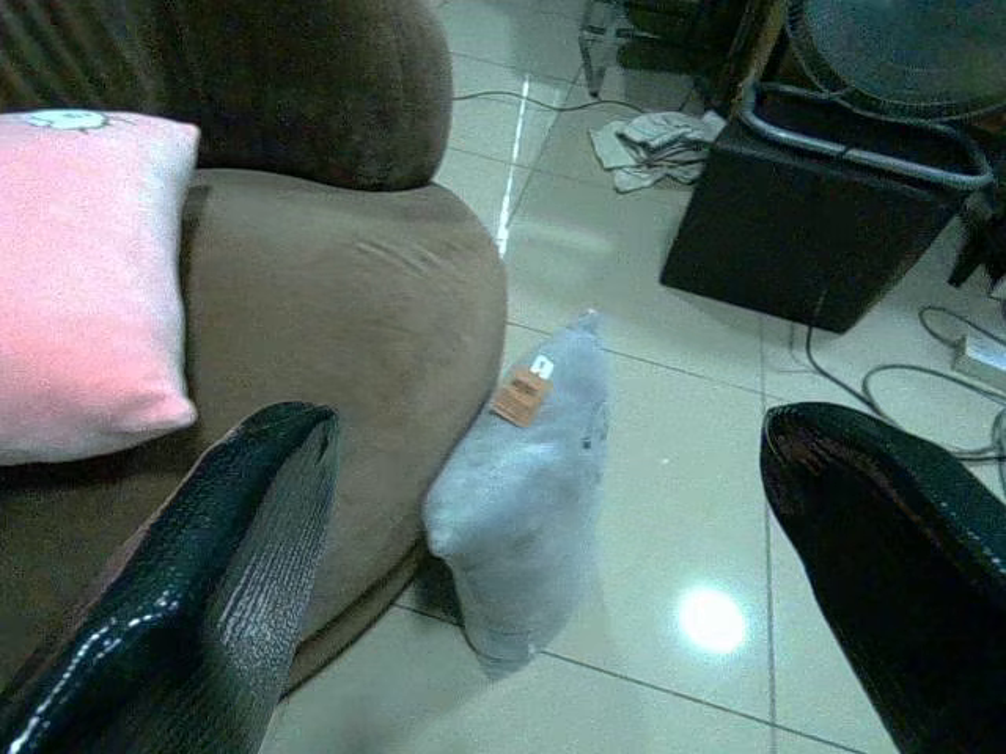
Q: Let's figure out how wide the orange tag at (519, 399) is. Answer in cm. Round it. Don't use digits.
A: Four centimetres.
